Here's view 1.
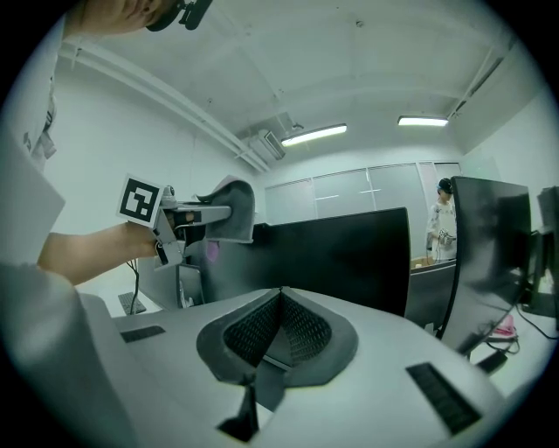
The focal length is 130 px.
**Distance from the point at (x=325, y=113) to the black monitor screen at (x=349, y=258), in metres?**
Close to 3.34 m.

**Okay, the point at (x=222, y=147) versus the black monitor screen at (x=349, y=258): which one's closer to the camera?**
The black monitor screen at (x=349, y=258) is nearer.

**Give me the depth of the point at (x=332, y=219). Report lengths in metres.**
It's about 0.17 m away.

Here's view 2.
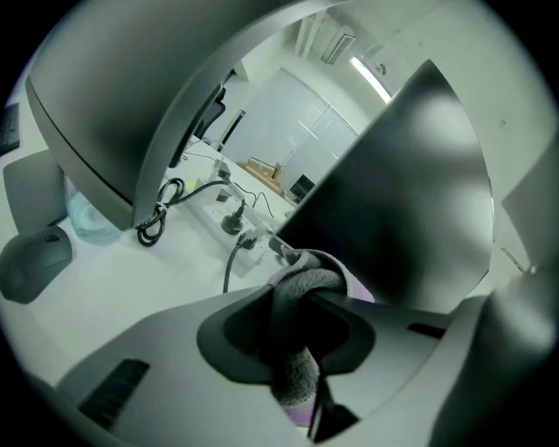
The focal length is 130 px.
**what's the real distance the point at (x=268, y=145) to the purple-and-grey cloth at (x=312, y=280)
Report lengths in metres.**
2.65 m or so.

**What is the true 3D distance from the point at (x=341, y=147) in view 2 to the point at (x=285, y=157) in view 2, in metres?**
1.12 m

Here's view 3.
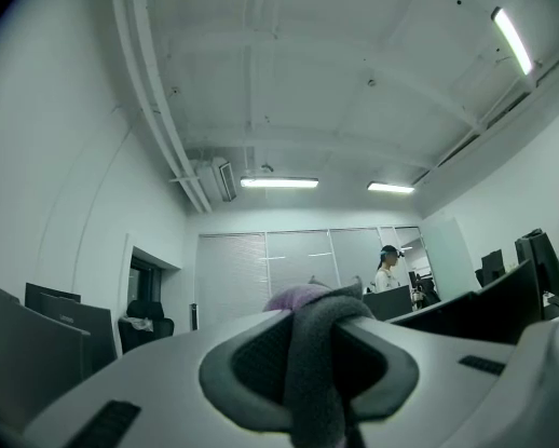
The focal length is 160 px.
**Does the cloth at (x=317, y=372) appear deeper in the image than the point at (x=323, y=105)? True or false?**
False.

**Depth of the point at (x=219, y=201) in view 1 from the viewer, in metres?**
I'd estimate 0.25 m.

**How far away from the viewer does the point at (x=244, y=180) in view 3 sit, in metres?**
It's 2.33 m away.

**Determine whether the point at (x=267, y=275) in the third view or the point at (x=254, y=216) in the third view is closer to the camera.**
Going with the point at (x=267, y=275) in the third view.

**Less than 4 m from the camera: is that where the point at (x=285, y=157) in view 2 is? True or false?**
True.

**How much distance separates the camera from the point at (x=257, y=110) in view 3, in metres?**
It's roughly 2.13 m from the lens.

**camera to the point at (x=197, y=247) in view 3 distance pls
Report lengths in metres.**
About 2.66 m from the camera.

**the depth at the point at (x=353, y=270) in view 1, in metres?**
0.15 m.

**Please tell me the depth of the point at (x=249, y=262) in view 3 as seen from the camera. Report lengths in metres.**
The camera is 2.66 m from the point at (x=249, y=262) in view 3.

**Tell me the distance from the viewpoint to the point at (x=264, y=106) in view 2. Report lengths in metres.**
About 1.88 m from the camera.

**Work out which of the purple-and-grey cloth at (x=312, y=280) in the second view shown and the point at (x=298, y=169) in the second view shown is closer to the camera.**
It's the purple-and-grey cloth at (x=312, y=280) in the second view shown.

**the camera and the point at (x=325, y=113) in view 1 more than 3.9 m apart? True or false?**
False.

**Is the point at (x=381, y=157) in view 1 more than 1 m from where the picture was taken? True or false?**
True.

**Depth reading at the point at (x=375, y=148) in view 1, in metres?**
It's roughly 2.25 m from the lens.

